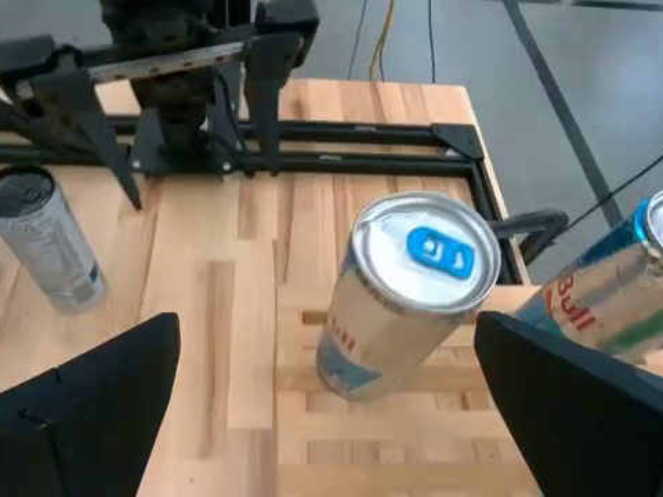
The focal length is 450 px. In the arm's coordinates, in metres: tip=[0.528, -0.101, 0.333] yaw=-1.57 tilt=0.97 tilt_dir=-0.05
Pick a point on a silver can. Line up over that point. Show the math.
Silver can: at (22, 200)
Where the gripper would land: (291, 459)
Offset right in the picture ≈ -0.203 m
Offset up in the picture ≈ 0.177 m
Picture right, in the arm's axes = (cos(yaw), sin(yaw)) = (cos(-1.57), sin(-1.57)) = (0.001, -1.000)
Picture up, in the arm's axes = (-sin(yaw), cos(yaw)) = (1.000, 0.001)
Move = offset right × picture right + offset up × picture up = -0.203 × (0.001, -1.000) + 0.177 × (1.000, 0.001) = (0.177, 0.203) m
Goal = tip + move = (0.528, -0.101) + (0.177, 0.203) = (0.705, 0.102) m
Distance to move = √(0.177² + 0.203²) = 0.269 m
Lined up already (within 0.02 m)? 0.269 ≥ 0.02, so no
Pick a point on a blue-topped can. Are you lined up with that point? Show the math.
Blue-topped can: at (645, 290)
Where the gripper would land: (291, 459)
Offset right in the picture ≈ 0.133 m
Offset up in the picture ≈ 0.042 m
Picture right, in the arm's axes = (cos(yaw), sin(yaw)) = (cos(-1.57), sin(-1.57)) = (0.001, -1.000)
Picture up, in the arm's axes = (-sin(yaw), cos(yaw)) = (1.000, 0.001)
Move = offset right × picture right + offset up × picture up = 0.133 × (0.001, -1.000) + 0.042 × (1.000, 0.001) = (0.042, -0.133) m
Goal = tip + move = (0.528, -0.101) + (0.042, -0.133) = (0.570, -0.234) m
Distance to move = √(0.042² + (-0.133)²) = 0.139 m
Lined up (within 0.02 m)? 0.139 ≥ 0.02, so no
